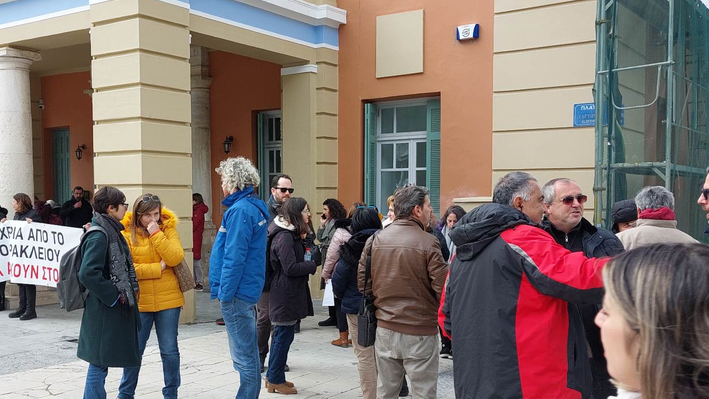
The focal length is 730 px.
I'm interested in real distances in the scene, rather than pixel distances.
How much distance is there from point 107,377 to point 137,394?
26.9 inches

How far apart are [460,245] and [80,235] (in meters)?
7.75

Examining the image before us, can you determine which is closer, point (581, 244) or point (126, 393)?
point (581, 244)

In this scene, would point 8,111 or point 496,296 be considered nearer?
point 496,296

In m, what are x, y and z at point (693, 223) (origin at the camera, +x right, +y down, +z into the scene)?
(4.40, 0.33, 9.90)

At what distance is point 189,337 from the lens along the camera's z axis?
8916mm

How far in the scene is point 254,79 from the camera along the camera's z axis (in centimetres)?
1438

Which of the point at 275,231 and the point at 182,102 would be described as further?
the point at 182,102

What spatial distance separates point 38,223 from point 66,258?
535 centimetres

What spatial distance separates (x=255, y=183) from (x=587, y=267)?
3.14 m

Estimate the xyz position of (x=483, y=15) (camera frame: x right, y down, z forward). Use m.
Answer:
(1.93, -2.79, 11.41)

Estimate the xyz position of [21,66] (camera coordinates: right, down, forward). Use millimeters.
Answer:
(-5283, -2123, 11350)

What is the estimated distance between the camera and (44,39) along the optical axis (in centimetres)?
1079

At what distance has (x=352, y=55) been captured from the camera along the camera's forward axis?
12730 millimetres

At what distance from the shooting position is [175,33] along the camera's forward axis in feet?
32.3

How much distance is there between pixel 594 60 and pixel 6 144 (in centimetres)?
885

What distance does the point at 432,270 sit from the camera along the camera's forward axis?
4.78 metres

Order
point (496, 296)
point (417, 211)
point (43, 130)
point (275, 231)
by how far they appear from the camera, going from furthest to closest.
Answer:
1. point (43, 130)
2. point (275, 231)
3. point (417, 211)
4. point (496, 296)

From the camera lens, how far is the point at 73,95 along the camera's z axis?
16802 mm

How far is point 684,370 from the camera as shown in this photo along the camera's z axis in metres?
1.37

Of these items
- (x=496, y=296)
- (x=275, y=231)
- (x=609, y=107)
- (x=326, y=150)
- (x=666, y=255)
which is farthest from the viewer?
(x=326, y=150)

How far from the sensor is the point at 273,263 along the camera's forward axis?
21.6 ft

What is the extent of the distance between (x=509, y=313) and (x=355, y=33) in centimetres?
1010
